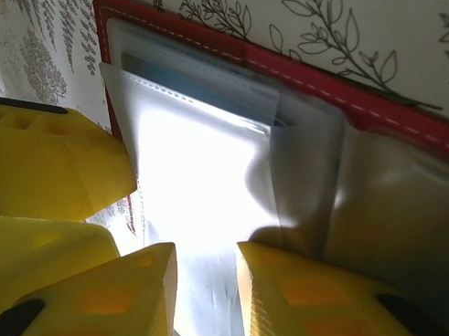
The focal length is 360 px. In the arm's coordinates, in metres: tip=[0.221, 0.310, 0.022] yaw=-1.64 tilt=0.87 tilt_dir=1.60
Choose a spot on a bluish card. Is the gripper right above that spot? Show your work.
Bluish card: at (185, 81)
Spot straight below the gripper: (231, 242)
Error right in the picture ≈ -0.017 m
Error up in the picture ≈ 0.042 m
Picture right, in the arm's axes = (cos(yaw), sin(yaw)) = (cos(-1.64), sin(-1.64)) = (-0.069, -0.998)
Picture up, in the arm's axes = (-sin(yaw), cos(yaw)) = (0.998, -0.069)
Move = error right * picture right + error up * picture up = -0.017 * (-0.069, -0.998) + 0.042 * (0.998, -0.069) = (0.043, 0.014) m
Target = tip + move = (0.221, 0.310) + (0.043, 0.014) = (0.264, 0.324) m
Distance to move = sqrt(0.043^2 + 0.014^2) = 0.045 m
Lined up (within 0.02 m)? 0.045 >= 0.02, so no
